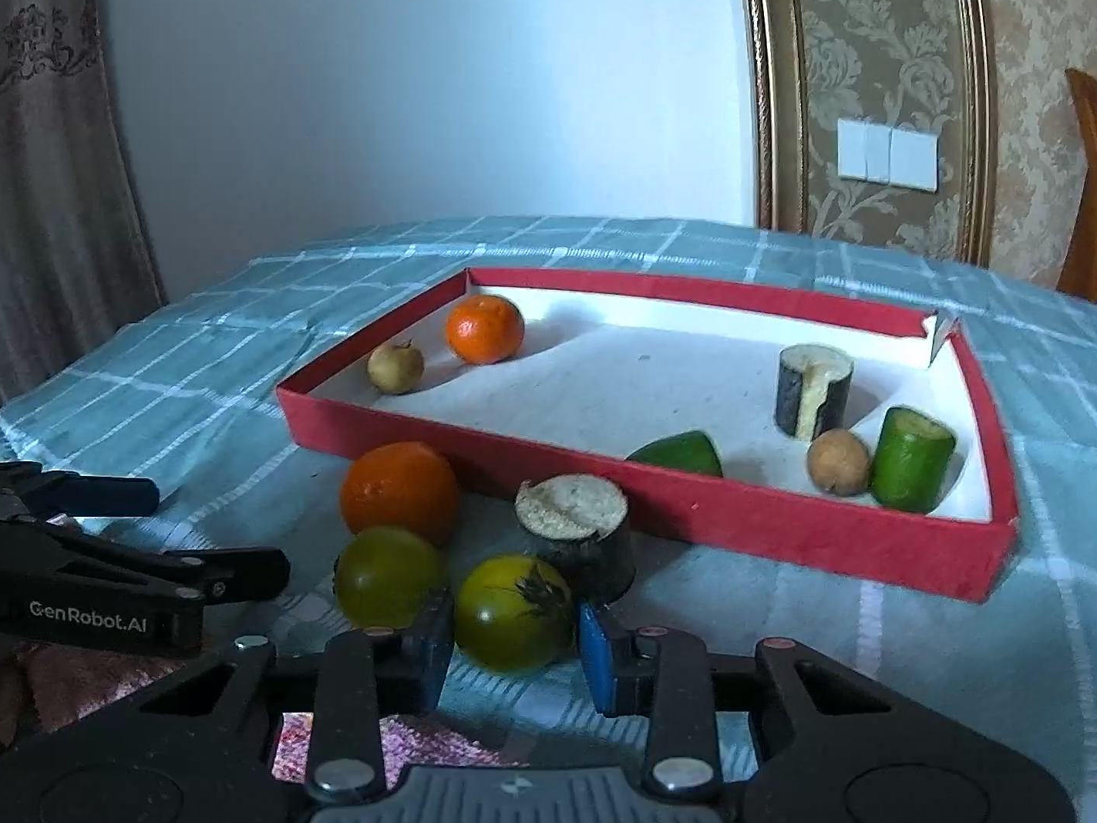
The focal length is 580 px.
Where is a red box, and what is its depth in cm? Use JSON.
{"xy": [675, 505], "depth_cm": 18.6}
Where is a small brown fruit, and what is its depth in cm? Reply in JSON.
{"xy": [395, 368], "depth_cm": 30.0}
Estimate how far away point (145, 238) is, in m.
1.042
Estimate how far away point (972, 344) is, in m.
0.307
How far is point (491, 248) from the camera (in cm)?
56.7
